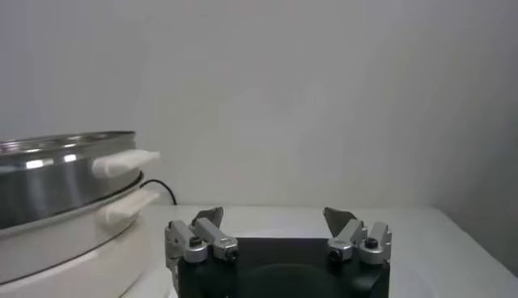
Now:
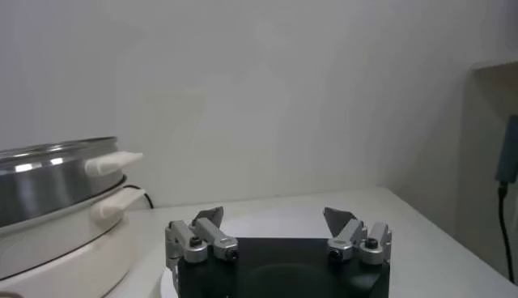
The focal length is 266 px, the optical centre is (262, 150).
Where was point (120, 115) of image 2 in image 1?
[148, 107]
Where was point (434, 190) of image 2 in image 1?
[496, 216]
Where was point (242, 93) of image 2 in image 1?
[275, 90]
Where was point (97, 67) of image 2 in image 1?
[129, 57]
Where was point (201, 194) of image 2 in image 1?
[226, 195]
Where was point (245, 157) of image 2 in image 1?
[274, 160]
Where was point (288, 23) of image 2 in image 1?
[332, 13]
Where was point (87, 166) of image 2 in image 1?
[95, 166]
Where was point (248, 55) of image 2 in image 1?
[284, 48]
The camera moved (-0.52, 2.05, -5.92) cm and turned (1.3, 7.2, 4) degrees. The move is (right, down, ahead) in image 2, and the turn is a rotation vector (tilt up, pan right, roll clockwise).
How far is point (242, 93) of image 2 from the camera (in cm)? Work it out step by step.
In image 1: (275, 90)
Lens distortion: small
With the camera's turn undone = (275, 90) rotated by (-1.3, -7.2, -4) degrees = (238, 97)
Parallax in x = 238 − 242 = -4 px, too small to triangulate
Depth ≈ 67.9 cm
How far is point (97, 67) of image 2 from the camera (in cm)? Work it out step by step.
In image 1: (129, 57)
Lens distortion: small
With the camera's turn undone = (129, 57) rotated by (-1.3, -7.2, -4) degrees = (79, 68)
Parallax in x = 79 − 97 = -18 px
Pixels from centre = 79 − 262 = -183 px
Depth = (focal length × move right − pixels from centre × move ahead) ÷ parallax = (266 × (-0.52) − (-183) × (-5.92)) ÷ (-18) = (-138.32 − 1083.36) ÷ (-18) = -1221.68 ÷ (-18) = 67.9 cm
